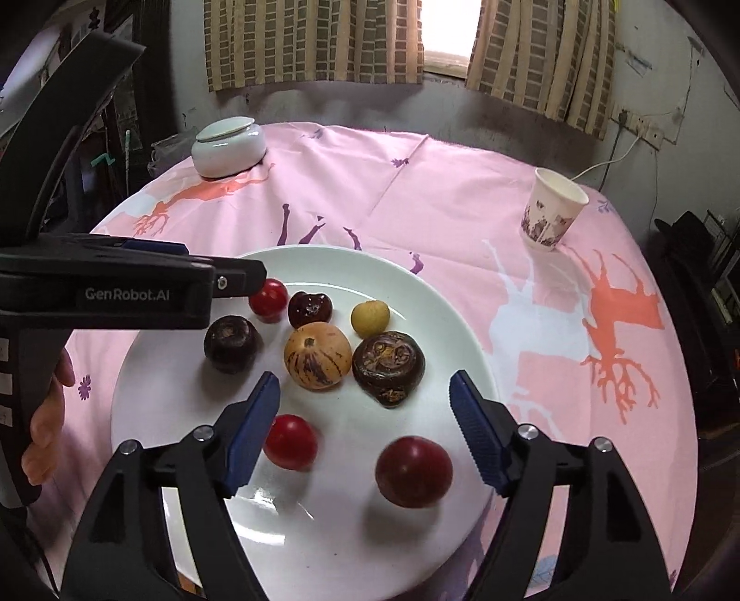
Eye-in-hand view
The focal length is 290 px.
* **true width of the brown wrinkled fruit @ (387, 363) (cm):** 4
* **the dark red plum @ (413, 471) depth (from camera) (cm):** 11
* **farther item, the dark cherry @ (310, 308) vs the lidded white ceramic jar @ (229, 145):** lidded white ceramic jar
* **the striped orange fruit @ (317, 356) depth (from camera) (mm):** 157
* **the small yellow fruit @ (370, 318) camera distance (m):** 0.19
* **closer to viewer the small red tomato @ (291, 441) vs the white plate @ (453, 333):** small red tomato
